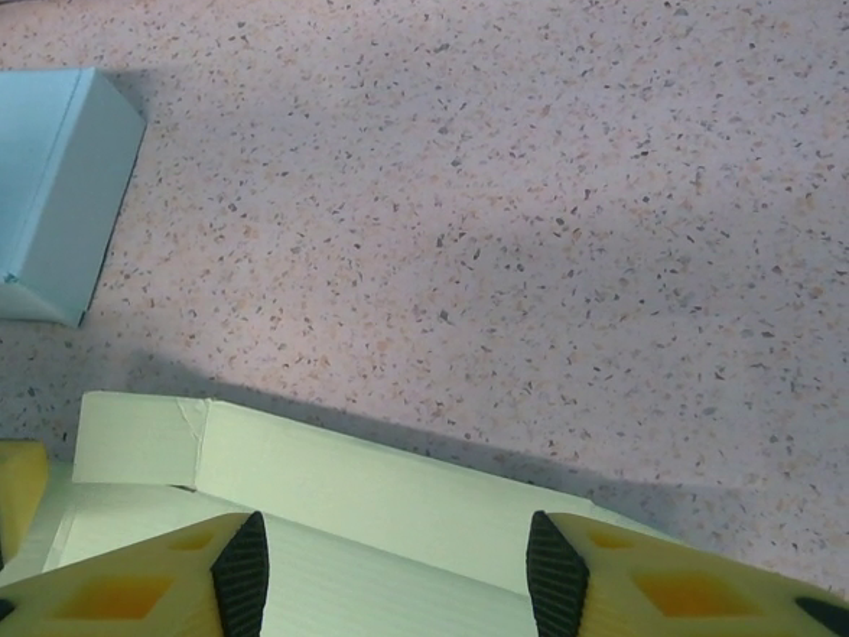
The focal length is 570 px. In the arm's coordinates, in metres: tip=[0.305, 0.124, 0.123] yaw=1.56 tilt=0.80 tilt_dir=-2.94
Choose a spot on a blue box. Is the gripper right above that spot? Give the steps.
Blue box: pixel (29, 150)
Spot straight below the gripper: (463, 527)
Offset right in the image ~ -0.172 m
Offset up in the image ~ 0.151 m
Image right, in the arm's axes = (cos(yaw), sin(yaw)) = (cos(1.56), sin(1.56)) = (0.011, 1.000)
Image up, in the arm's axes = (-sin(yaw), cos(yaw)) = (-1.000, 0.011)
Move = offset right * image right + offset up * image up = -0.172 * (0.011, 1.000) + 0.151 * (-1.000, 0.011) = (-0.153, -0.170) m
Target = tip + move = (0.305, 0.124) + (-0.153, -0.170) = (0.152, -0.046) m
Distance to move = sqrt((-0.153)**2 + (-0.170)**2) = 0.229 m
Lined up (within 0.02 m)? 0.229 >= 0.02, so no
